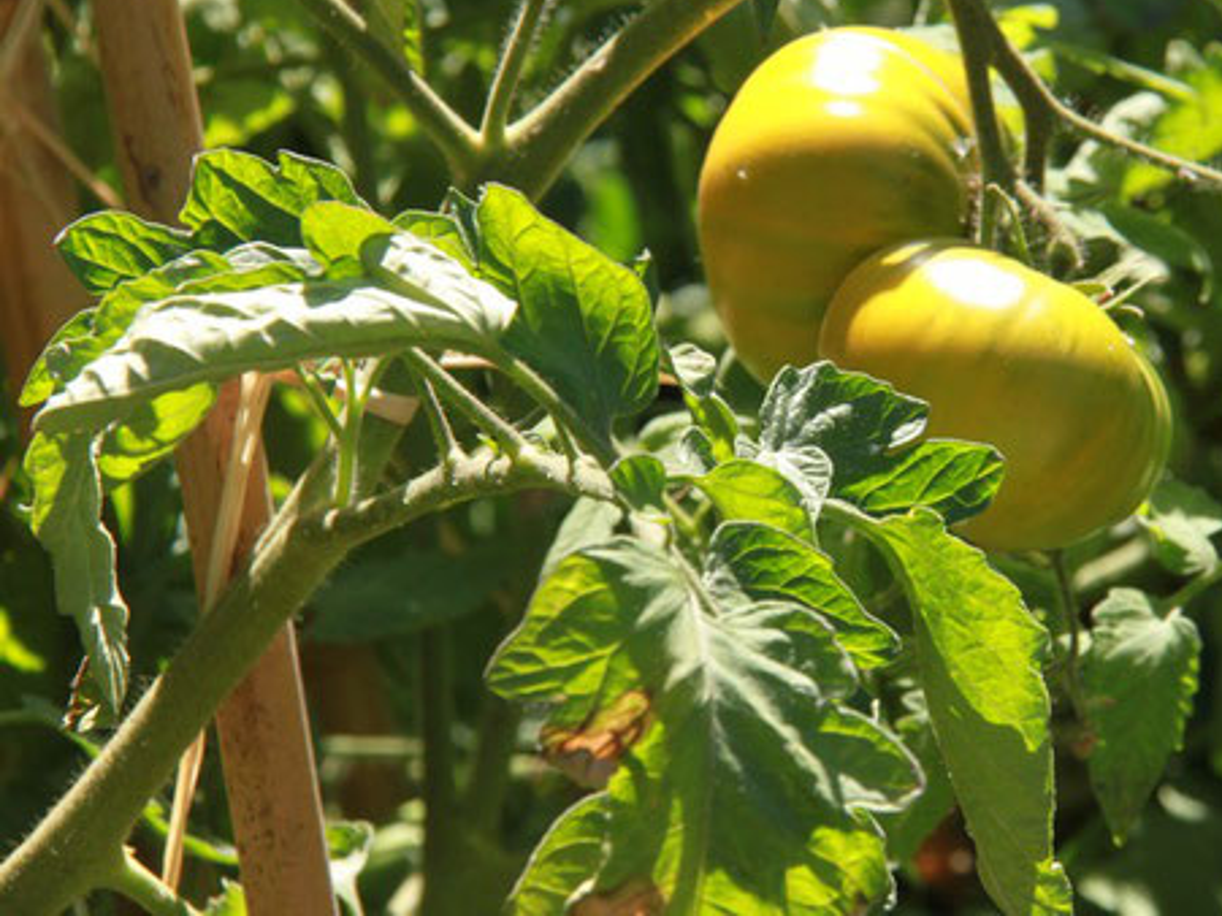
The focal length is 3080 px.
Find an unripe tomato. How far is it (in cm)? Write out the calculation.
Location: (825, 180)
Edge pixels: (727, 331), (917, 42)
Apparent size = sqrt((917 - 727)**2 + (331 - 42)**2) = 346 px
Real size ~ 8.0 cm
Depth = focal length * real size / apparent size = 3080 * 8.0 / 346 = 71.2 cm
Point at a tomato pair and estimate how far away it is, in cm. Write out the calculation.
Location: (911, 283)
Edge pixels: (743, 88), (1128, 510)
Apparent size = sqrt((1128 - 743)**2 + (510 - 88)**2) = 571 px
Real size ~ 13.0 cm
Depth = focal length * real size / apparent size = 3080 * 13.0 / 571 = 70.1 cm
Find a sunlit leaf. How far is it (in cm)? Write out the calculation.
Location: (570, 310)
Edge pixels: (486, 188), (640, 407)
Apparent size = sqrt((640 - 486)**2 + (407 - 188)**2) = 268 px
Real size ~ 5.1 cm
Depth = focal length * real size / apparent size = 3080 * 5.1 / 268 = 58.6 cm
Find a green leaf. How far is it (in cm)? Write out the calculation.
Location: (264, 340)
Edge pixels: (41, 410), (502, 296)
Apparent size = sqrt((502 - 41)**2 + (410 - 296)**2) = 475 px
Real size ~ 8.4 cm
Depth = focal length * real size / apparent size = 3080 * 8.4 / 475 = 54.5 cm
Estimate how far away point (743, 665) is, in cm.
54.0
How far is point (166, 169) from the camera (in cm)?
70.9
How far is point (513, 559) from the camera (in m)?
0.902
